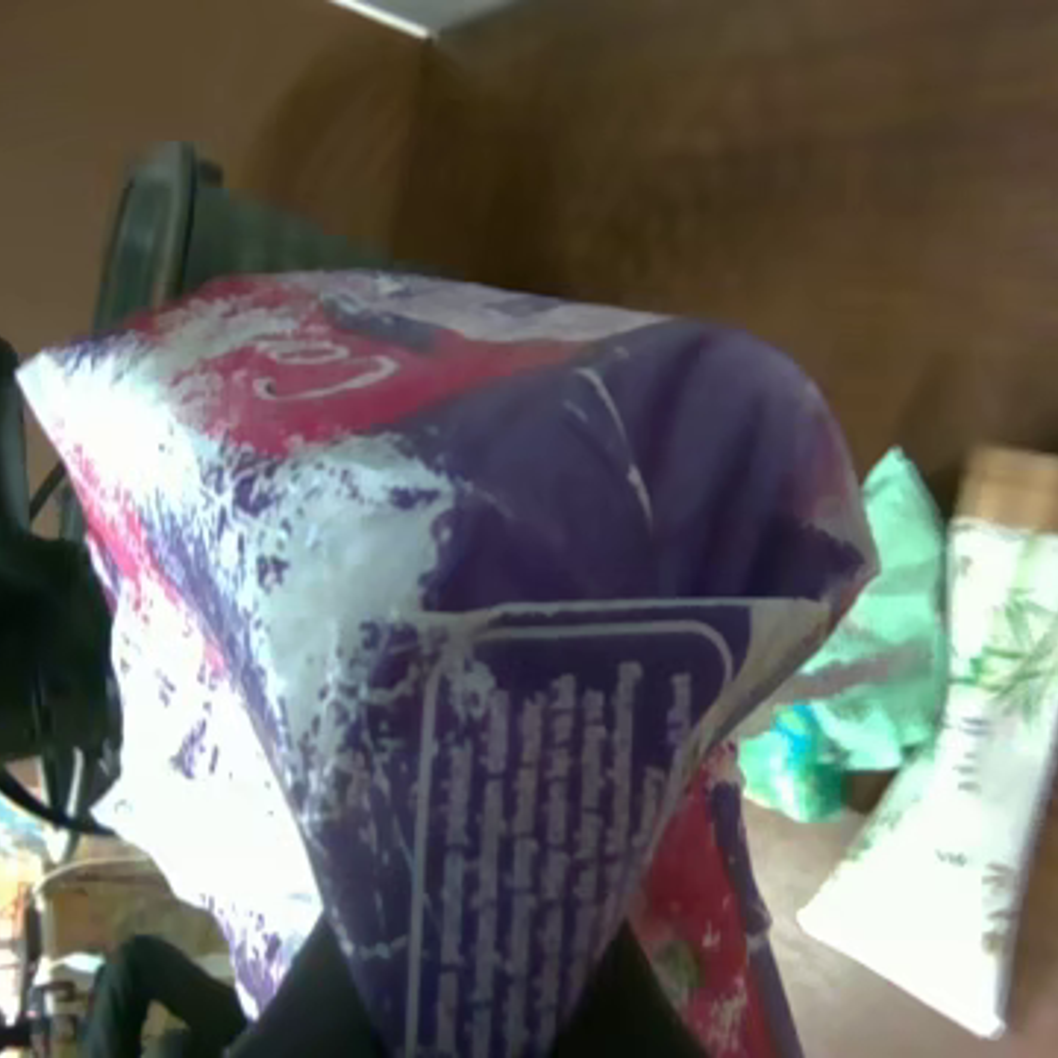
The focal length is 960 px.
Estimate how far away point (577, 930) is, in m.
0.064
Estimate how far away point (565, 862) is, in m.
0.064
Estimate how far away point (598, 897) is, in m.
0.065
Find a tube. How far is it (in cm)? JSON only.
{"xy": [912, 909], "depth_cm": 34.8}
